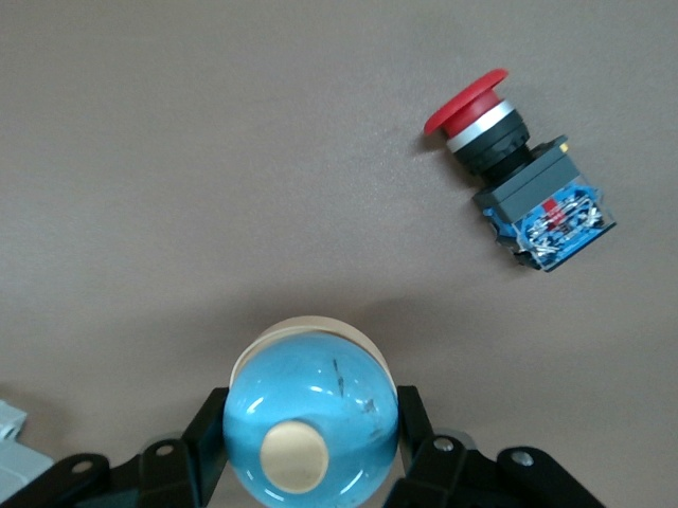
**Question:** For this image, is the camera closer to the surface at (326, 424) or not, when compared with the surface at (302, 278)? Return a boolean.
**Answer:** true

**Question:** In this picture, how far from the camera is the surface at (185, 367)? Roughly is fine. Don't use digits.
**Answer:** twenty centimetres

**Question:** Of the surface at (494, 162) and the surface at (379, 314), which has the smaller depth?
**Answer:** the surface at (494, 162)

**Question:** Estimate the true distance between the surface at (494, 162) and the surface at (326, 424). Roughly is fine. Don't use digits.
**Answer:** eleven centimetres

